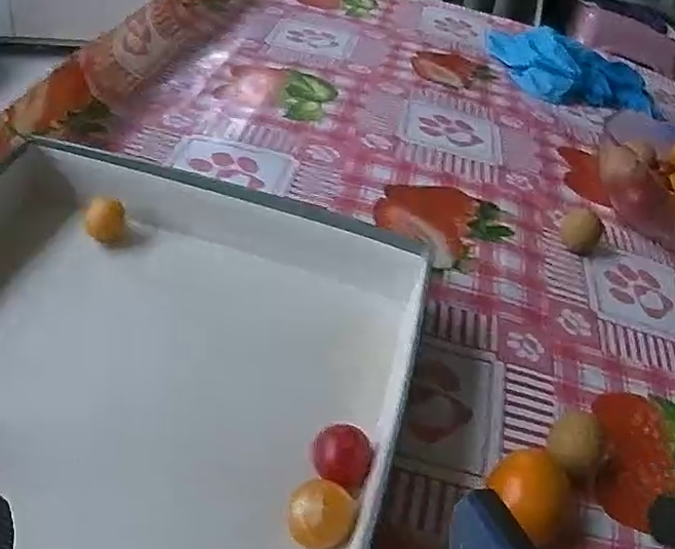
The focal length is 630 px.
Tell me how far into the scene the white tray at x=122, y=361 sits, measured from the camera.
=> 24.5 cm
What's the distance from my viewpoint to the surface at x=430, y=18?
=> 64.3 cm
I want to know how far the surface at x=0, y=480 is from the camera.
=> 19.3 cm
Please verify whether the lens is less than 10 cm from the surface at x=71, y=402.
=> No
Which is closest to the camera between the surface at x=477, y=86 and the kiwi at x=576, y=443?
=> The kiwi at x=576, y=443
What's the distance to the surface at x=349, y=337 from the camera position?
=> 27.8 cm
Give the depth of the surface at x=159, y=376 relative to the camera.
=> 24.4 cm
What's the camera depth reading for the surface at x=449, y=463?
=> 24.3 cm
